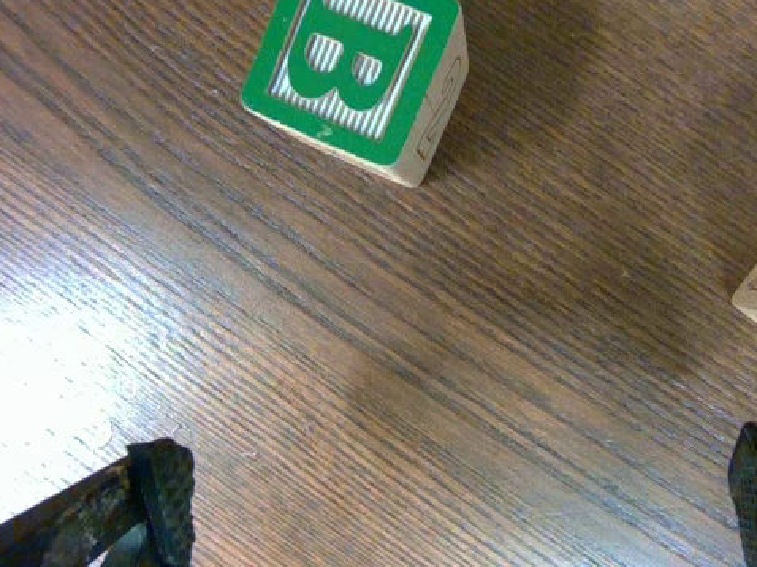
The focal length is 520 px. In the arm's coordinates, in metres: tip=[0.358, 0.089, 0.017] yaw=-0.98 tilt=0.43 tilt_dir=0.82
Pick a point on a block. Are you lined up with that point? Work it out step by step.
Block: pixel (358, 73)
Going straight down, the gripper lands at: (454, 420)
Gap right in the picture ≈ -0.015 m
Gap up in the picture ≈ 0.071 m
Picture right, in the arm's axes = (cos(yaw), sin(yaw)) = (cos(-0.98), sin(-0.98)) = (0.557, -0.830)
Picture up, in the arm's axes = (-sin(yaw), cos(yaw)) = (0.830, 0.557)
Move = gap right · picture right + gap up · picture up = -0.015 · (0.557, -0.830) + 0.071 · (0.830, 0.557) = (0.051, 0.052) m
New position = tip + move = (0.358, 0.089) + (0.051, 0.052) = (0.409, 0.141) m
Length of the move = √(0.051² + 0.052²) = 0.073 m
Lined up (within 0.02 m)? 0.073 ≥ 0.02, so no
